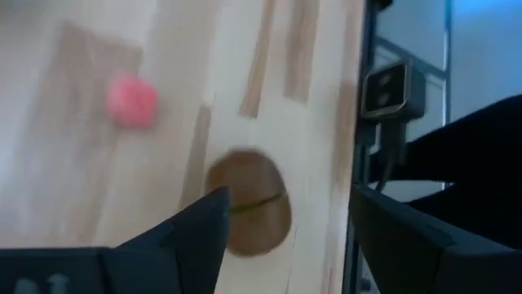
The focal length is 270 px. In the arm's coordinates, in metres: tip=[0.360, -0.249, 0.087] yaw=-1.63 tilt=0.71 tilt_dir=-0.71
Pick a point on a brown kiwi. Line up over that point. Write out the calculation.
Brown kiwi: at (245, 171)
Spot straight below the gripper: (245, 197)
Offset right in the picture ≈ 0.002 m
Offset up in the picture ≈ 0.015 m
Picture right, in the arm's axes = (cos(yaw), sin(yaw)) = (cos(-1.63), sin(-1.63)) = (-0.059, -0.998)
Picture up, in the arm's axes = (-sin(yaw), cos(yaw)) = (0.998, -0.059)
Move = offset right × picture right + offset up × picture up = 0.002 × (-0.059, -0.998) + 0.015 × (0.998, -0.059) = (0.015, -0.003) m
Goal = tip + move = (0.360, -0.249) + (0.015, -0.003) = (0.375, -0.252) m
Length of the move = √(0.015² + (-0.003)²) = 0.015 m
Already lined up (within 0.02 m)? 0.015 < 0.02, so yes
